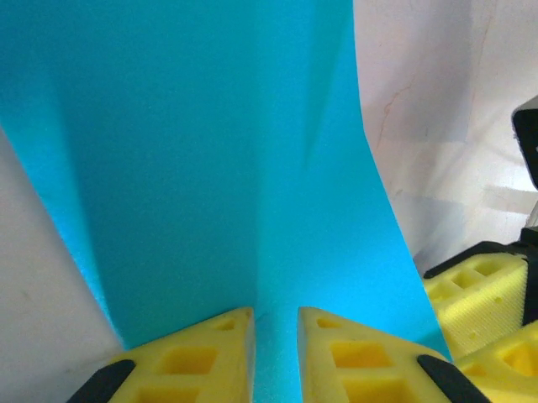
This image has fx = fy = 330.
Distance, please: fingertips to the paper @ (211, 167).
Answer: 0.048 meters
